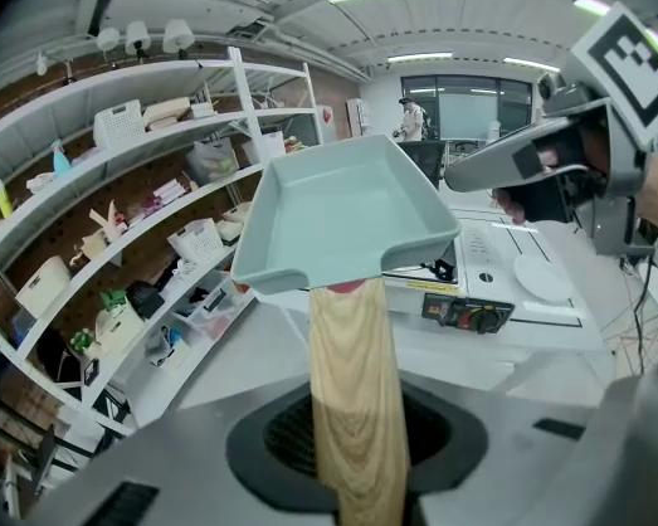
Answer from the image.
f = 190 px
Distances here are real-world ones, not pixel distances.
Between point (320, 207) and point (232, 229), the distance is 135 centimetres.
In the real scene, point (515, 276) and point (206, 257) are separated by 154 centimetres, point to point.
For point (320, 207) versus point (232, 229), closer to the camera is point (320, 207).
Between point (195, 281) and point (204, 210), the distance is 93 centimetres.
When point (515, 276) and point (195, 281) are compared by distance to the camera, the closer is point (515, 276).
